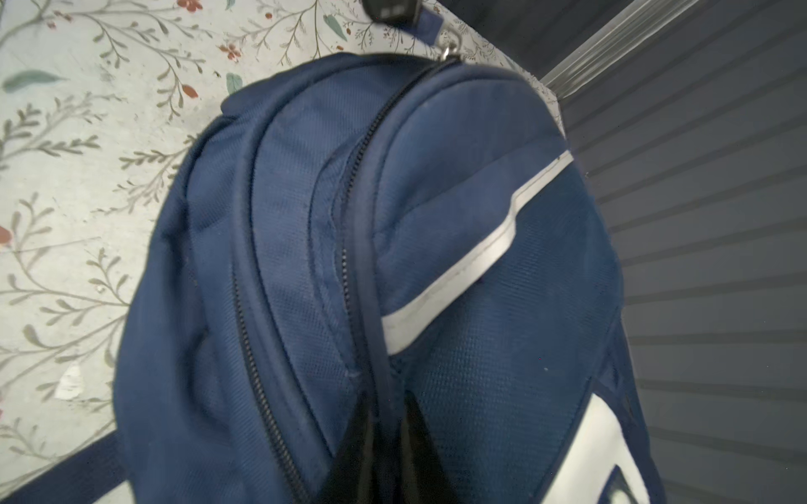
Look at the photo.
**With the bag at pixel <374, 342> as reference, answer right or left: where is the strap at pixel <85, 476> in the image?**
left

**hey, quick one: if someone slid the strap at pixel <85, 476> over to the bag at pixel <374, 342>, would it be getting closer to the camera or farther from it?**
closer

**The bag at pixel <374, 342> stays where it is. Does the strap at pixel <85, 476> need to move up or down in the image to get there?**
up

